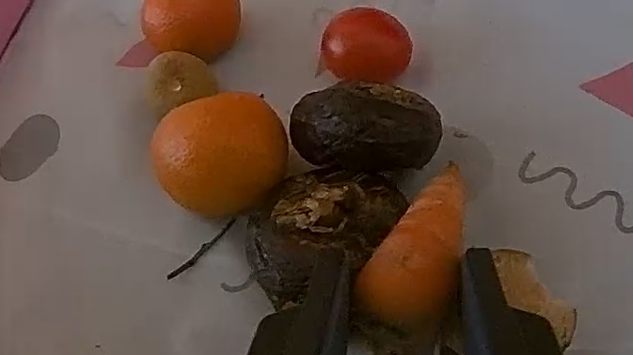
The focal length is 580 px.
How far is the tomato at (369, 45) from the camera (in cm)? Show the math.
Actual span: about 3.0 cm
Opposite edges: (321, 45), (412, 45)
Span in the image = 412 - 321 = 91 px
Distance = focal length * actual span / span in the image = 580 * 3.0 / 91 = 19.1 cm
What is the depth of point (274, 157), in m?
0.156
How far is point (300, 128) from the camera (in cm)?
15.8
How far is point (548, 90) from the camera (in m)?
0.192
